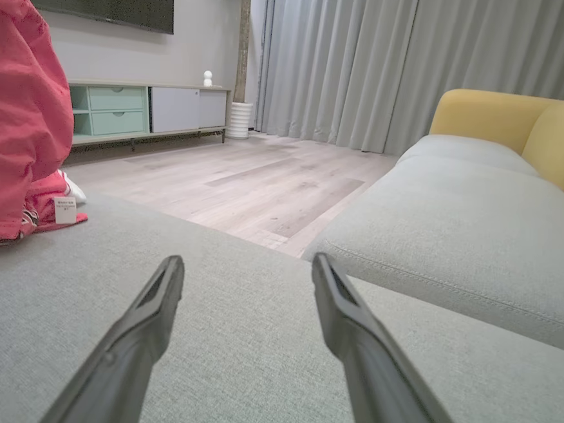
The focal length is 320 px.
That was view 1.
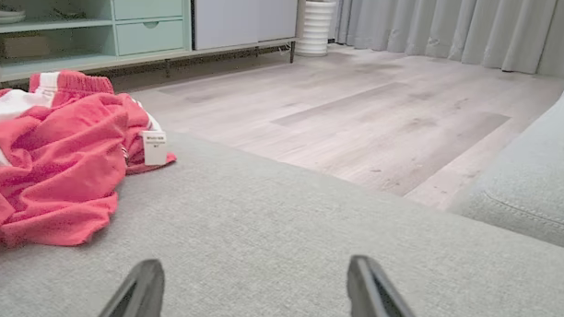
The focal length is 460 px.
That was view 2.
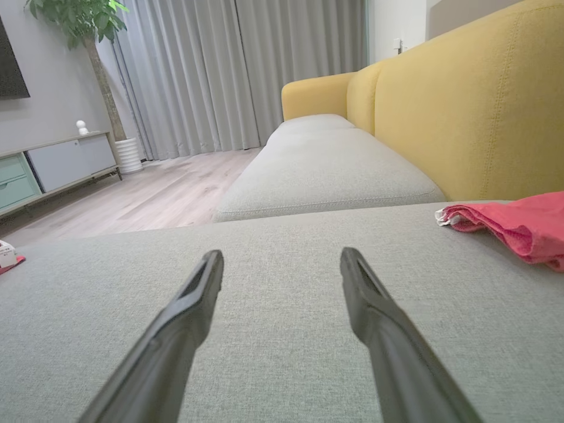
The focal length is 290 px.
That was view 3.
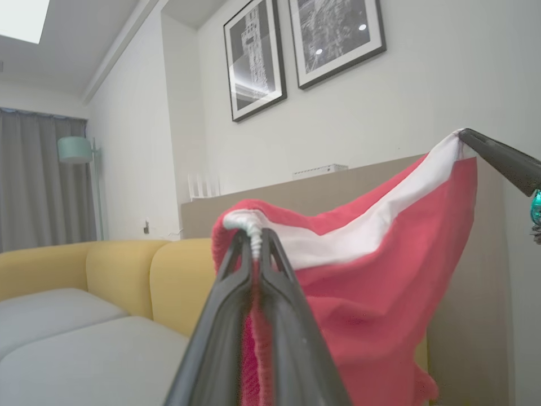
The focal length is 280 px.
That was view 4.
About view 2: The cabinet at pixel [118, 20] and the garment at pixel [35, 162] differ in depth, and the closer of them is the garment.
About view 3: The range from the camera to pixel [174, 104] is 3.74 m.
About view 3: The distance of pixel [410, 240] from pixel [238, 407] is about 0.27 m.
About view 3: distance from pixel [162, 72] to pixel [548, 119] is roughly 3.96 m
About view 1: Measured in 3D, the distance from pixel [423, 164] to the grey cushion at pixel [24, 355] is 1.19 m.
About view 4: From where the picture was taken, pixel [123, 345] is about 0.85 m away.
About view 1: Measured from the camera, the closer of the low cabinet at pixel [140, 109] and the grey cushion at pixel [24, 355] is the grey cushion.
